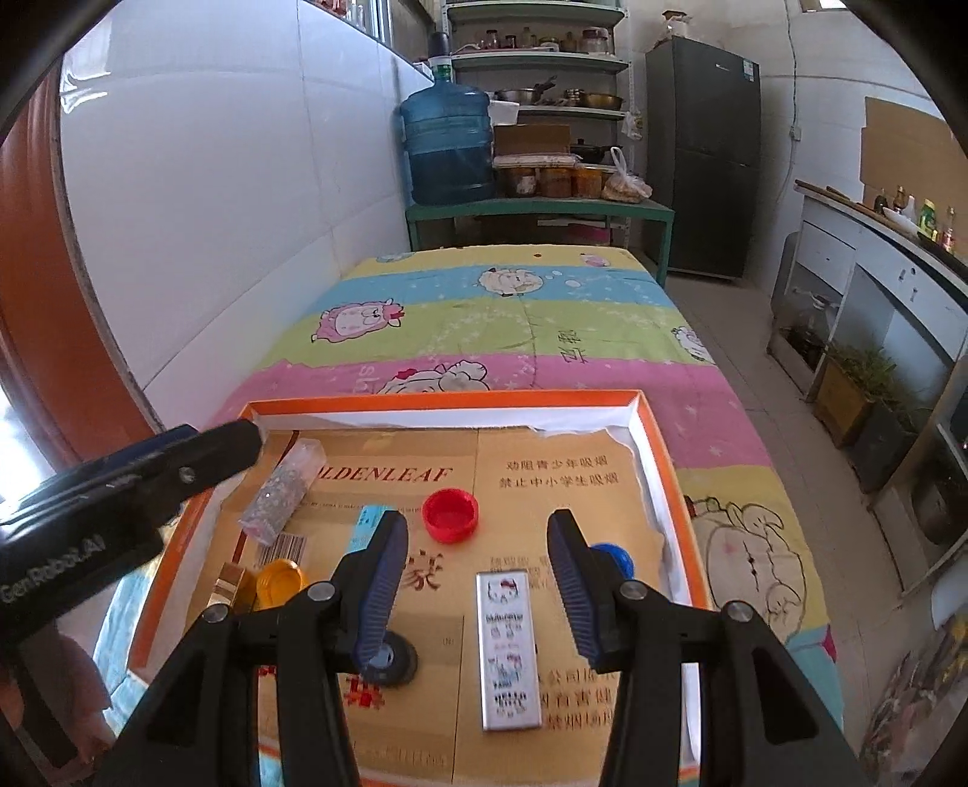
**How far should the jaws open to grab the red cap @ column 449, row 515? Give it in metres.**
0.031 metres.

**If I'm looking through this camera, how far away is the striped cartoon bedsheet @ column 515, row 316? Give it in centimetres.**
39.7 centimetres.

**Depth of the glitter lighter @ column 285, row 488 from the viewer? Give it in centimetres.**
20.7 centimetres.

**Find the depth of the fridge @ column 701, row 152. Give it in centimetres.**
132.0 centimetres.

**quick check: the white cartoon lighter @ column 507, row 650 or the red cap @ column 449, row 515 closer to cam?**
The white cartoon lighter.

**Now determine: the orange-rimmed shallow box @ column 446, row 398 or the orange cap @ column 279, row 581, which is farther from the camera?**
The orange-rimmed shallow box.

